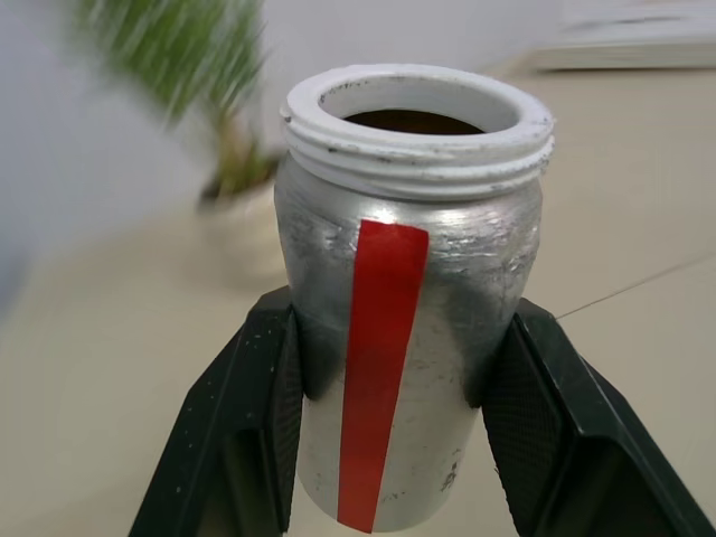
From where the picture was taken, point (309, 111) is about 6.3 cm away.
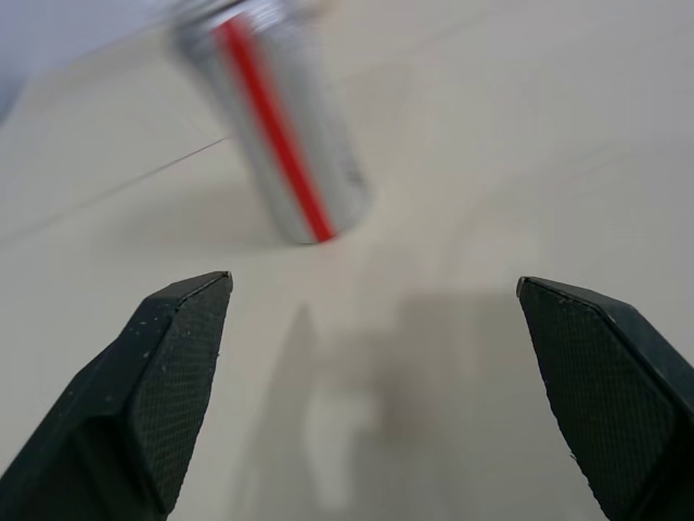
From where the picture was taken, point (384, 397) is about 15.0 cm away.
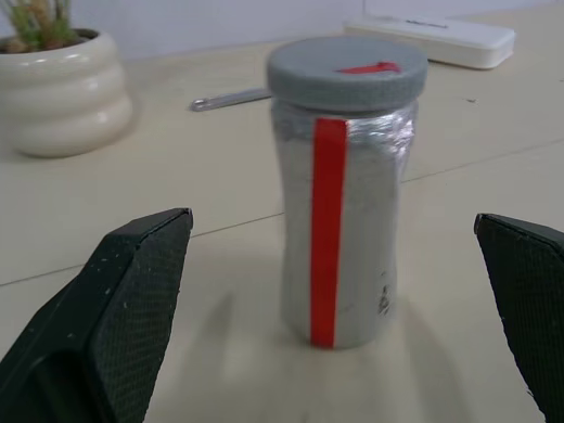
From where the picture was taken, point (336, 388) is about 17.0 cm away.
